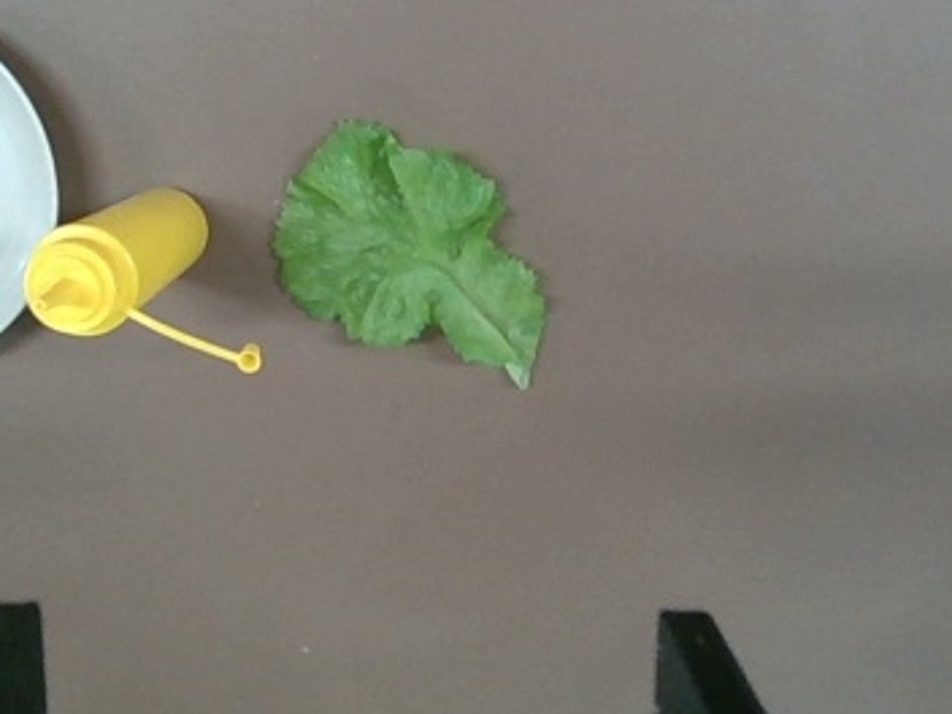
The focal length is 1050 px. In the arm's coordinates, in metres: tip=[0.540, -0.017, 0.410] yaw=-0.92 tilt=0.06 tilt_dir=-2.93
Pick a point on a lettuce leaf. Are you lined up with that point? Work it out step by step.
Lettuce leaf: at (388, 255)
Where the gripper would land: (420, 237)
Gap right in the image ≈ -0.017 m
Gap up in the image ≈ -0.009 m
Image right, in the arm's axes = (cos(yaw), sin(yaw)) = (cos(-0.92), sin(-0.92)) = (0.606, -0.796)
Image up, in the arm's axes = (-sin(yaw), cos(yaw)) = (0.796, 0.606)
Move = gap right * image right + gap up * image up = -0.017 * (0.606, -0.796) + (-0.009) * (0.796, 0.606) = (-0.017, 0.008) m
Goal = tip + move = (0.540, -0.017) + (-0.017, 0.008) = (0.523, -0.009) m
Length of the move = sqrt((-0.017)^2 + 0.008^2) = 0.019 m
Lined up (within 0.02 m)? 0.019 < 0.02, so yes
